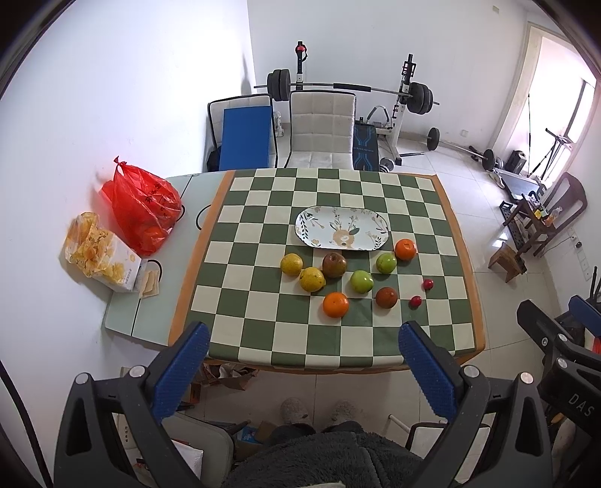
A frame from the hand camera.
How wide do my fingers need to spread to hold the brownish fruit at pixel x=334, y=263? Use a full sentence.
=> The span of the brownish fruit at pixel x=334, y=263 from edge to edge is 61 millimeters.
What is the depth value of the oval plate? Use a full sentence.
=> Measured from the camera, the oval plate is 669 millimeters away.
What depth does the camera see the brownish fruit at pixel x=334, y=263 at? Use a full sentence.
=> The range from the camera to the brownish fruit at pixel x=334, y=263 is 554 millimeters.
